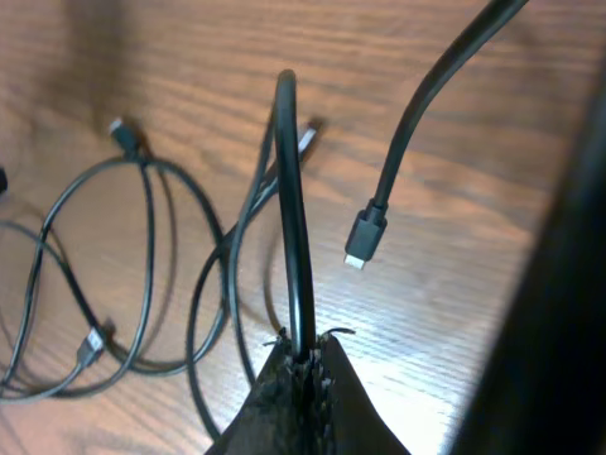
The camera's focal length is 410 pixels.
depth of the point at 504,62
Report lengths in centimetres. 19.1cm from the camera.
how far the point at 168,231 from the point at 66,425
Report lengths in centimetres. Roughly 17.2cm in a straight line.
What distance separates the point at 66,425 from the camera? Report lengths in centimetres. It's roughly 30.1cm from the lens.
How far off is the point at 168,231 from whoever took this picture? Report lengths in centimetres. Estimated at 26.6cm.
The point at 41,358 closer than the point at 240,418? nope
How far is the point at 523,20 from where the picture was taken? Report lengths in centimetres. Roughly 18.8cm.
